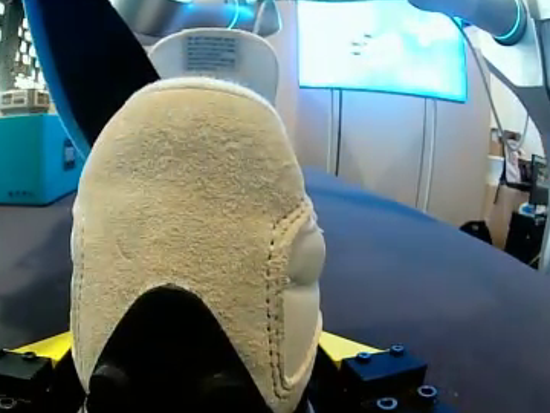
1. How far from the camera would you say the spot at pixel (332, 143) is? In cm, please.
228.7 cm
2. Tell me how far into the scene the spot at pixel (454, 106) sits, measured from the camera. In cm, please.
239.4 cm
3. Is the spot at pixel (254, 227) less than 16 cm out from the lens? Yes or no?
Yes
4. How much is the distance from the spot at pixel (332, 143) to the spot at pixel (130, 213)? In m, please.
2.304 m
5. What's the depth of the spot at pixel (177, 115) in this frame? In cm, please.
7.7 cm
